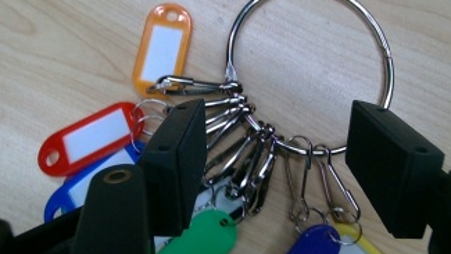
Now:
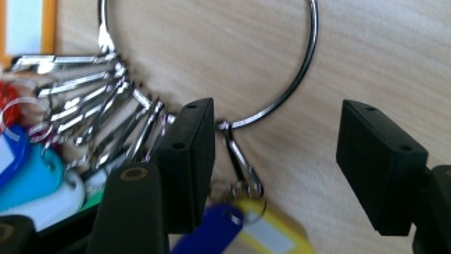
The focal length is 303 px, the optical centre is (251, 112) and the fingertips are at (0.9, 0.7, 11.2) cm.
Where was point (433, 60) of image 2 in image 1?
out of view
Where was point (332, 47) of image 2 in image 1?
[403, 93]
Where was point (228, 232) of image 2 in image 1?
out of view
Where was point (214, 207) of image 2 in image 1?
[318, 227]
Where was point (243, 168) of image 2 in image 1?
[339, 191]
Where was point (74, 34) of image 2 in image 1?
[198, 69]
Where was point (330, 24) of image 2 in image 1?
[401, 75]
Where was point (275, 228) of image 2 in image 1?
out of view
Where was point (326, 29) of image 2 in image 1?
[398, 79]
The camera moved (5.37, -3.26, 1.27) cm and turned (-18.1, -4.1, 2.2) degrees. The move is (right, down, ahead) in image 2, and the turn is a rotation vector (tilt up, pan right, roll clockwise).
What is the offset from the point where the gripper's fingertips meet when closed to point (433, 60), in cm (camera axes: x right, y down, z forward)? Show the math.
Same point in image 1: out of view, so can't triangulate
Depth: about 12.7 cm
Right of the camera = (x - centre x) * depth / focal length = (433 - 251) * 12.7 / 303 = 7.6 cm
Down from the camera = (y - centre y) * depth / focal length = (60 - 112) * 12.7 / 303 = -2.2 cm
Offset = (right, down, depth) - fingertips = (7.6, -2.2, 12.7) - (0.9, 0.7, 11.2) = (6.7, -2.9, 1.5) cm
Would the fingertips close on that exact spot? no
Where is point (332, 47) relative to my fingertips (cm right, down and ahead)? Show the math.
Same point in image 1: (403, 93)
Lens distortion: small
Corrected for the turn = (403, 93) rotated by (18.1, 4.1, -2.2) degrees = (442, -19)
Disparity in x = 442 - 332 = 110 px
Pixels from centre = 442 - 251 = 191 px
Depth = (focal length * move right - pixels from centre * move ahead) / disparity = (303 * 5.37 - 191 * 1.27) / 110 = (1627.11 - 242.57) / 110 = 1384.54 / 110 = 12.6 cm
Right of the camera = (x - centre x) * depth / focal length = (332 - 251) * 12.6 / 303 = 3.4 cm
Down from the camera = (y - centre y) * depth / focal length = (47 - 112) * 12.6 / 303 = -2.7 cm
Offset = (right, down, depth) - fingertips = (3.4, -2.7, 12.6) - (0.9, 0.7, 11.2) = (2.5, -3.4, 1.4) cm
Would the fingertips close on that exact spot? no
